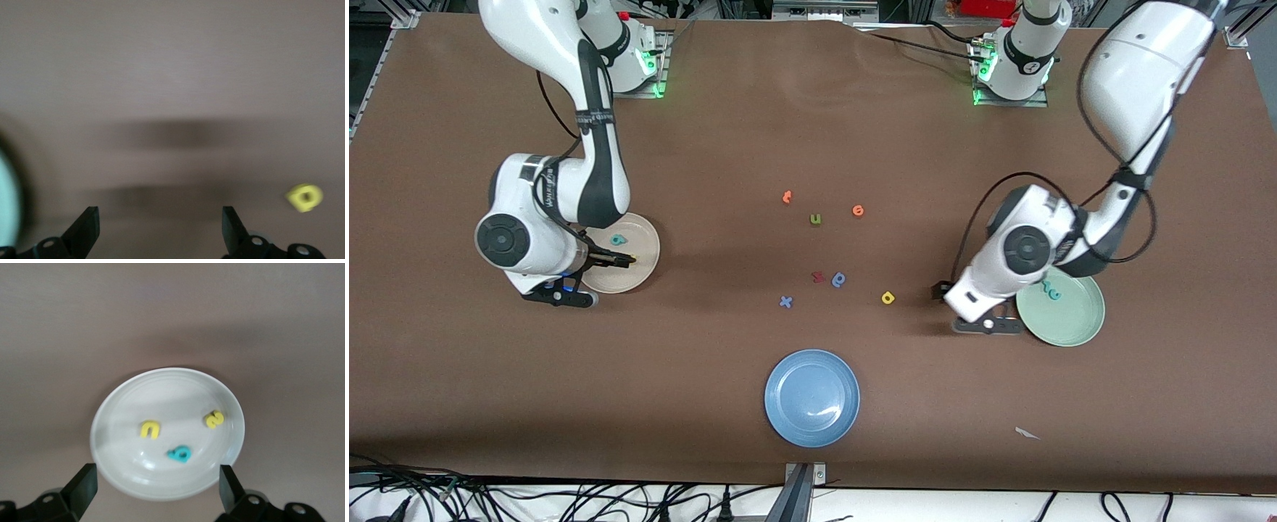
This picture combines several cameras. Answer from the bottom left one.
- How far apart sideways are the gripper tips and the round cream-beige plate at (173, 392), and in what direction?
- From here, 1.1 cm to the right.
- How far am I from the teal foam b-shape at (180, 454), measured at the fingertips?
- roughly 14.6 cm
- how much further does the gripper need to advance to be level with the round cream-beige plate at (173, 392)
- Roughly 11.2 cm.
